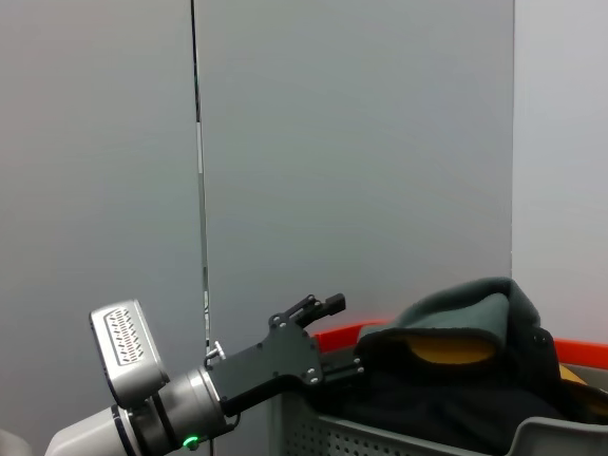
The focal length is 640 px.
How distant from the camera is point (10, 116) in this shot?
0.653m

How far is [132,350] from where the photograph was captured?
452mm

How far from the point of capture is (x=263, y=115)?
28.13 inches

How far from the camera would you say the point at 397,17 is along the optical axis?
746 mm

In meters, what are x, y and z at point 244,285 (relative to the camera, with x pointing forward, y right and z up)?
(0.715, -0.067, -0.065)

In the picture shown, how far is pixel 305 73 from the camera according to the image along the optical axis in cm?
72.5

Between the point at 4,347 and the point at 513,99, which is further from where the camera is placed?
the point at 513,99

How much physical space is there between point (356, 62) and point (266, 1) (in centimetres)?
12.1

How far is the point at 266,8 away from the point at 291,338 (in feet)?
1.264

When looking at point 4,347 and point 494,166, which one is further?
point 494,166

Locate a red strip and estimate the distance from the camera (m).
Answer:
[589,353], 0.691 m

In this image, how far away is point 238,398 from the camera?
1.567 feet

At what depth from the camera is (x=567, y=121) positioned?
710mm

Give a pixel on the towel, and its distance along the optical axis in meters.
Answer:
(461, 328), 0.514 meters

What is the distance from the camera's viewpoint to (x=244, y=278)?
715mm

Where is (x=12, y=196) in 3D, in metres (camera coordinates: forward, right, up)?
(0.655, -0.297, 0.032)

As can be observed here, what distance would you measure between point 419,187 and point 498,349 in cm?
28.8

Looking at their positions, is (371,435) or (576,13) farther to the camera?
(576,13)

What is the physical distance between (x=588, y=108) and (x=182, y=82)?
433 mm
